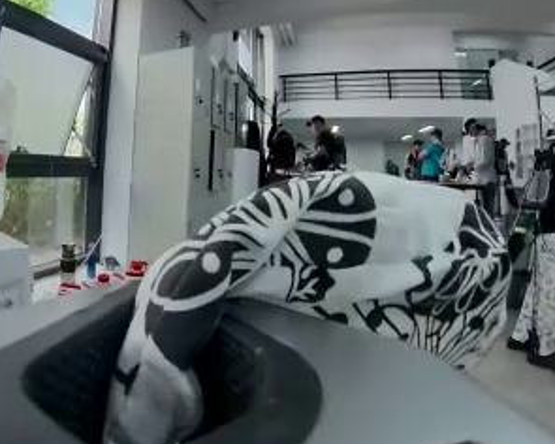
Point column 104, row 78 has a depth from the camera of 149 cm.
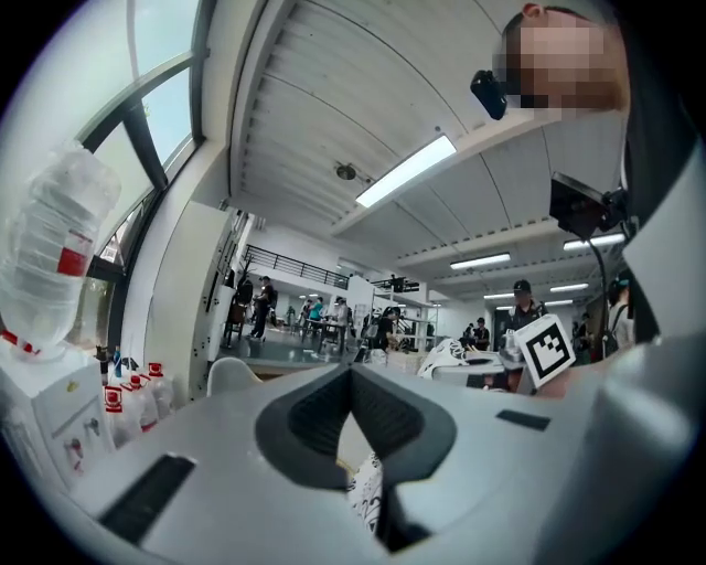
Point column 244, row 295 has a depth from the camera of 268 cm.
